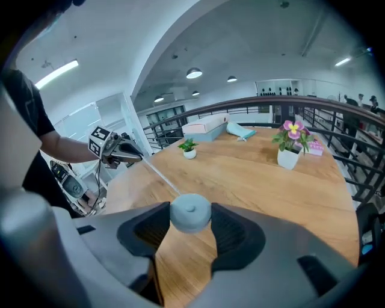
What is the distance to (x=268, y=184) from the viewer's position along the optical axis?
8.06 inches

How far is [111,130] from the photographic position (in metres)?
0.25

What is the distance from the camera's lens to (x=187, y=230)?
0.284ft

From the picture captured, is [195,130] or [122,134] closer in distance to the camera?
[195,130]

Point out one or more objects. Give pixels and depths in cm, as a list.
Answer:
- round grey tape measure [190, 210]: 9.6 cm

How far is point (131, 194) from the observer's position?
0.32 m

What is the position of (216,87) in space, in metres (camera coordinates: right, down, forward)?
(1.547, -4.536, 4.896)

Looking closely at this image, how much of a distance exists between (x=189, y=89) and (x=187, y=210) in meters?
6.95

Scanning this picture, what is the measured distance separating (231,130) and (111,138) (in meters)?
0.63

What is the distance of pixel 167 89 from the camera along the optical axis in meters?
4.52

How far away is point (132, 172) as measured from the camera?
0.49m

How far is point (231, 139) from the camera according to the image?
1.691 ft

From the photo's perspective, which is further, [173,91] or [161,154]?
[173,91]

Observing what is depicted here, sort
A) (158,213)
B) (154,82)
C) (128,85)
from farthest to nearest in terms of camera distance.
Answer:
(154,82) > (128,85) > (158,213)

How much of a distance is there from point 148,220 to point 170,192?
0.797ft

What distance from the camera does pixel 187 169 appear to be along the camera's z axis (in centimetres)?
37.4

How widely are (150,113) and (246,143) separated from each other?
19.022 ft

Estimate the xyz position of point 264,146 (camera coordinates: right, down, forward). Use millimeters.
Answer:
(335, -57, 360)
